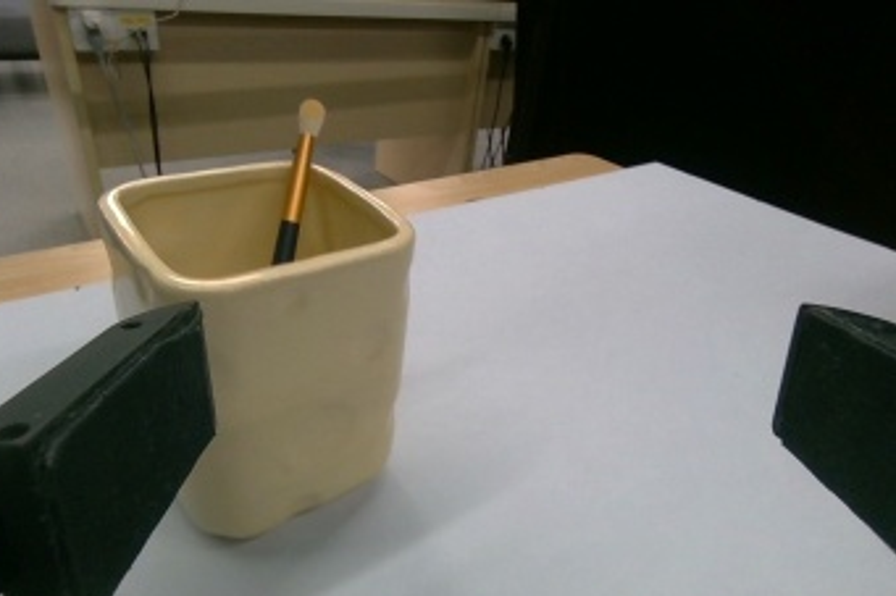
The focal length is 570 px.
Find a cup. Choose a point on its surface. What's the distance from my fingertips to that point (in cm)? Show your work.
Where the fingertips would meet: at (484, 325), depth ≈ 11.2 cm
Cup: at (303, 316), depth ≈ 16.2 cm
Ahead = object depth - fingertip depth = 16.2 - 11.2 = 5.0 cm
Right of the fingertips ≈ -4.7 cm
Down from the fingertips ≈ -0.2 cm
Distance = √(ahead² + right² + down²) = √(5.0² + (-4.7)² + (-0.2)²) = 6.9 cm
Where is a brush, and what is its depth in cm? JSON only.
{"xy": [311, 114], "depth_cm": 22.4}
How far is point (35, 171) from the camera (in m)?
2.20
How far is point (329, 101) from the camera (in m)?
1.64
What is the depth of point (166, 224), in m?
0.20
